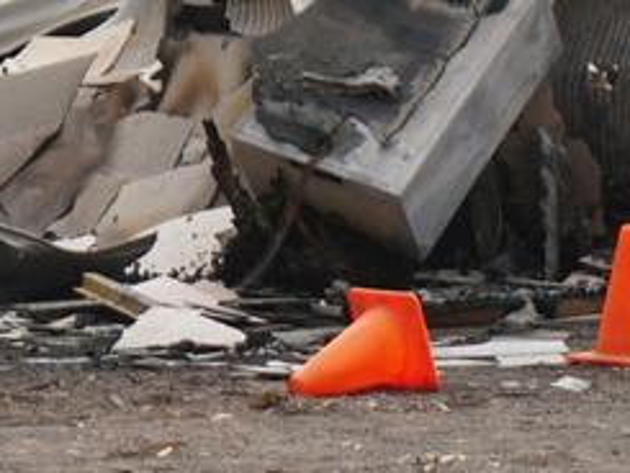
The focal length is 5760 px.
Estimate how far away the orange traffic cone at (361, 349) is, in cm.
1323.4
